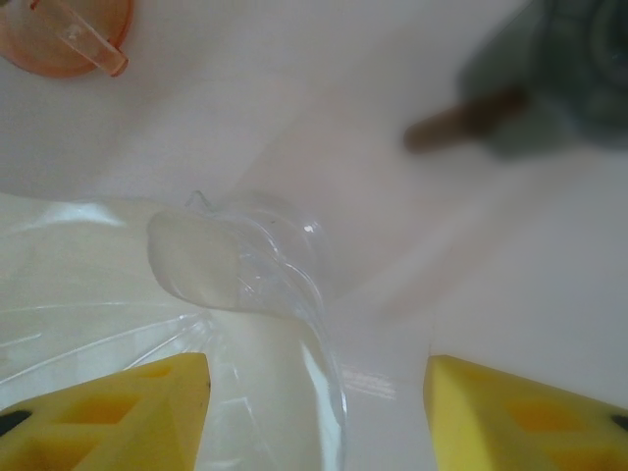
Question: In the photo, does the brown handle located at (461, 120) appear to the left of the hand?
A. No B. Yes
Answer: A.

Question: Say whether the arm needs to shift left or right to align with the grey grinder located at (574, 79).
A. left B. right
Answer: B.

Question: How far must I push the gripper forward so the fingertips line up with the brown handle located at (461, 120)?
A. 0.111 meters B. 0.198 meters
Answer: A.

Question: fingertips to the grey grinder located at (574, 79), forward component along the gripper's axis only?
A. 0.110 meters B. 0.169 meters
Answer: A.

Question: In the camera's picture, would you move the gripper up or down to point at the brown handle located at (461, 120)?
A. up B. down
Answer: A.

